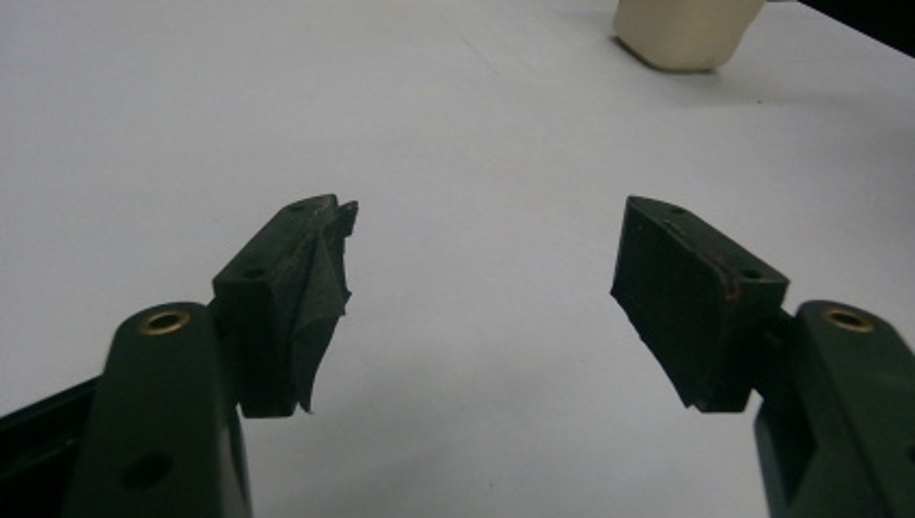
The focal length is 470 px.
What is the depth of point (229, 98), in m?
0.244
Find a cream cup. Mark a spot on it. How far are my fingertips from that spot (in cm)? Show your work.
Where the fingertips would meet: pixel (478, 239), depth ≈ 10.8 cm
Cream cup: pixel (687, 31), depth ≈ 33.8 cm
Forward = object depth - fingertip depth = 33.8 - 10.8 = 23.0 cm
Right of the fingertips ≈ 16.2 cm
Down from the fingertips ≈ -16.1 cm
Total distance = √(forward² + right² + down²) = √(23.0² + 16.2² + (-16.1)²) = 32.4 cm
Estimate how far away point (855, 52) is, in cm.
49.0
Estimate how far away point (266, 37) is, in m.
0.301
